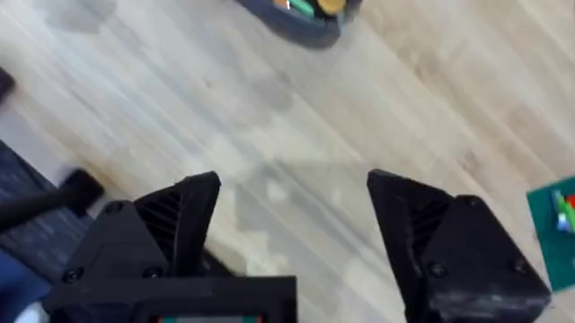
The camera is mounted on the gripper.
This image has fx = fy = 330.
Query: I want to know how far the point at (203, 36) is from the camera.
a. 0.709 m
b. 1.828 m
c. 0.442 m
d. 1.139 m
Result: c
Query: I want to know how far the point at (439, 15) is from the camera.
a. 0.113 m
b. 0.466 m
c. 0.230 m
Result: b
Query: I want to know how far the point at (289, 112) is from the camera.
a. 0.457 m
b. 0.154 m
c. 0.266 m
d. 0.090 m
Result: a
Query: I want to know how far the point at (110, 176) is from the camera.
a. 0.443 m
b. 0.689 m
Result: a
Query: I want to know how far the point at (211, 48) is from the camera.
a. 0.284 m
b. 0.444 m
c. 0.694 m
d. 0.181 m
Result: b
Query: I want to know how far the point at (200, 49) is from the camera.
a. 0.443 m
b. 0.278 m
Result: a
